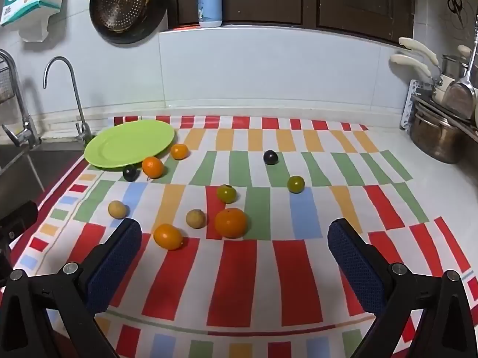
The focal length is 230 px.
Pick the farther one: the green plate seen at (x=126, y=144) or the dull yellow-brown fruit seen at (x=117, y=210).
The green plate
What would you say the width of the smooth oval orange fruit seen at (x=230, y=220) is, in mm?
41mm
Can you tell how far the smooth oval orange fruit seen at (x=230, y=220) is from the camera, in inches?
10.5in
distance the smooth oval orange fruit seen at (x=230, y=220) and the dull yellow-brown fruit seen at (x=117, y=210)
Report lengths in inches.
6.5in
